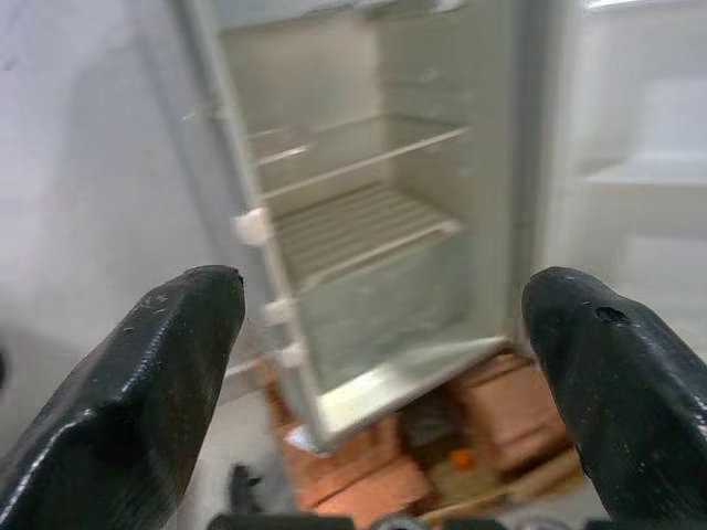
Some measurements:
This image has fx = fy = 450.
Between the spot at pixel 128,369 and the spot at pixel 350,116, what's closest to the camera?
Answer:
the spot at pixel 128,369
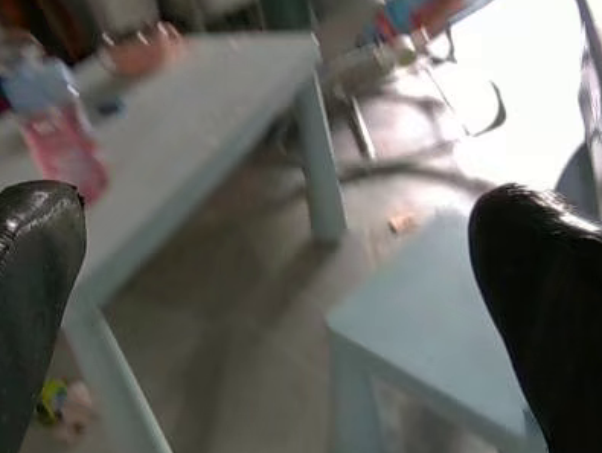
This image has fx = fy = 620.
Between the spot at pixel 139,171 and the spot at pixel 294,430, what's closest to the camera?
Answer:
the spot at pixel 139,171
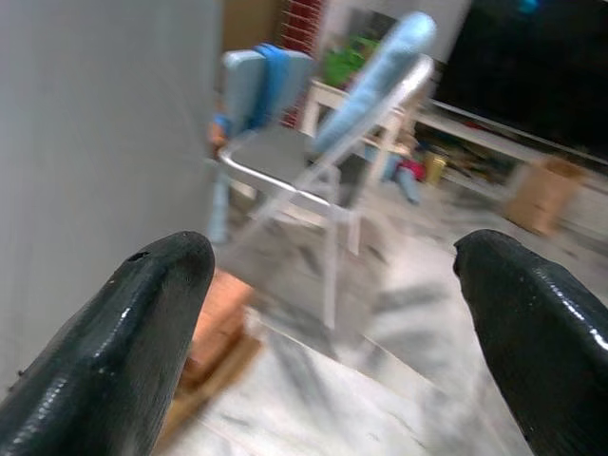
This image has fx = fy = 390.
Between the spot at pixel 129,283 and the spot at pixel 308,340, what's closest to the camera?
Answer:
the spot at pixel 129,283
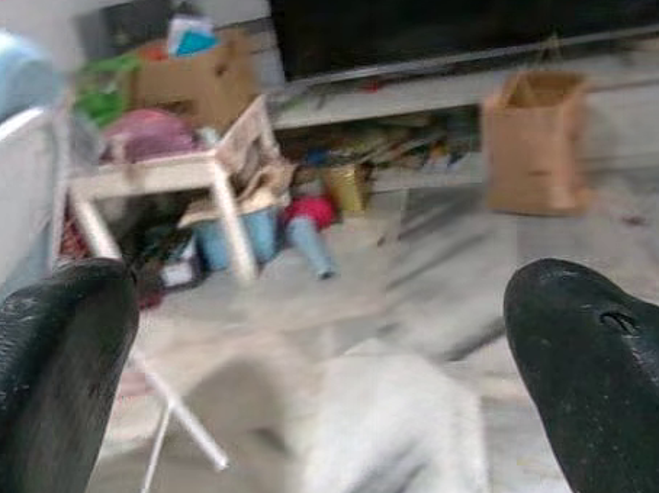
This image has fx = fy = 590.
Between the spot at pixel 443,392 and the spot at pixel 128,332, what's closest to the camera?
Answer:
the spot at pixel 128,332
